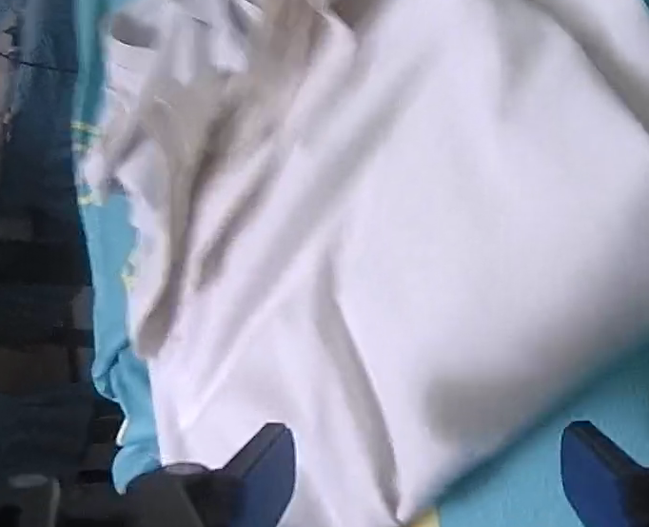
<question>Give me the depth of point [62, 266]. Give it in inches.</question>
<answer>40 inches.</answer>
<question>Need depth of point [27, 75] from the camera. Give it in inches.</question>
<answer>40 inches.</answer>
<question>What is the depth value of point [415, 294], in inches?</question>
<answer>9 inches.</answer>
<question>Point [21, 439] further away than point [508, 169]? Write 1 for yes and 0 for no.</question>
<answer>1</answer>
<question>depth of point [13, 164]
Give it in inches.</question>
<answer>44 inches.</answer>
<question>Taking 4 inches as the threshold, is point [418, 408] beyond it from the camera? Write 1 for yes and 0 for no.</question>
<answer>1</answer>
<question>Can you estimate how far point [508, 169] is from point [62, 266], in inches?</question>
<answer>37 inches.</answer>
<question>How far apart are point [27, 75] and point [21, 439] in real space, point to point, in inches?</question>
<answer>27 inches.</answer>
